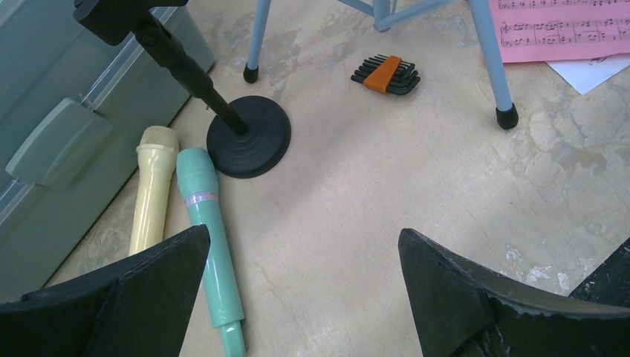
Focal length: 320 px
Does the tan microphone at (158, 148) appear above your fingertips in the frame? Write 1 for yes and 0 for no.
1
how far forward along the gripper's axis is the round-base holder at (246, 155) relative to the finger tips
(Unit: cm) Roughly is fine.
20 cm
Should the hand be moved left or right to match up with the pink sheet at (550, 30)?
Right
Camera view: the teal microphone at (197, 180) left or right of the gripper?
Left
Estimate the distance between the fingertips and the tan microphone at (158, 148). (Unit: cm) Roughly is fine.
31 cm
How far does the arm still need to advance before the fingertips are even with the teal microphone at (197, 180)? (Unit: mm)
160 mm
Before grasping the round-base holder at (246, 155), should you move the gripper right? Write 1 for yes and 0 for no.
0
